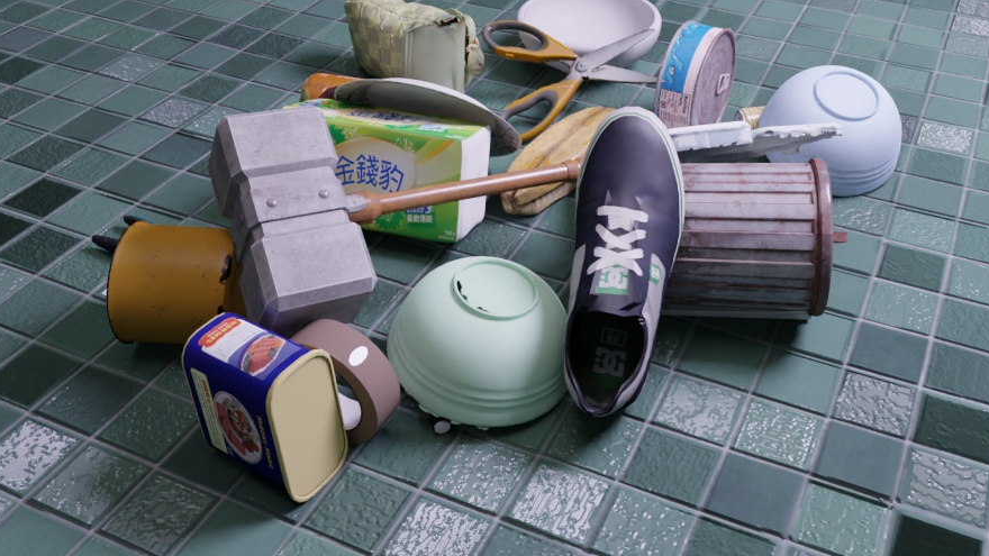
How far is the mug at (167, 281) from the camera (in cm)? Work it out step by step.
Opposite edges: (105, 292), (241, 292)
Physical size ≈ 11.3 cm
Size in pixels = 241 - 105 = 136 px
Focal length ≈ 1030 px
Depth = focal length × physical size / size in pixels = 1030 × 11.3 / 136 = 85.6 cm
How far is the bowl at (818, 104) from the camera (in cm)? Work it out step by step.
Opposite edges: (759, 124), (902, 124)
Physical size ≈ 14.7 cm
Size in pixels = 902 - 759 = 143 px
Depth = focal length × physical size / size in pixels = 1030 × 14.7 / 143 = 105.9 cm
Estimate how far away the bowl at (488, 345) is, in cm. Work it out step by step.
Opposite edges: (386, 341), (565, 341)
Physical size ≈ 14.0 cm
Size in pixels = 565 - 386 = 179 px
Depth = focal length × physical size / size in pixels = 1030 × 14.0 / 179 = 80.6 cm
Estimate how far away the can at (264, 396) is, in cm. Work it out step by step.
Opposite edges: (185, 343), (347, 452)
Physical size ≈ 13.8 cm
Size in pixels = √((347 - 185)² + (452 - 343)²) = 195 px
Depth = focal length × physical size / size in pixels = 1030 × 13.8 / 195 = 72.9 cm
